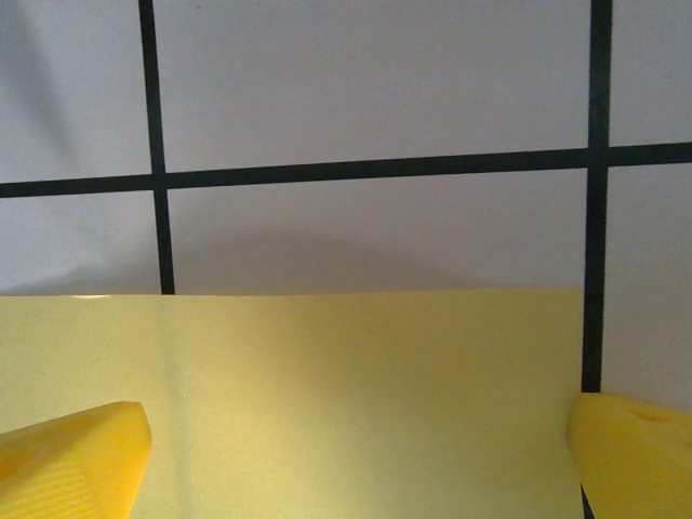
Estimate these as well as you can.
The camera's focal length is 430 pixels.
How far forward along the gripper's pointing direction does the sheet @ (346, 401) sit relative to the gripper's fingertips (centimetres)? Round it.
1
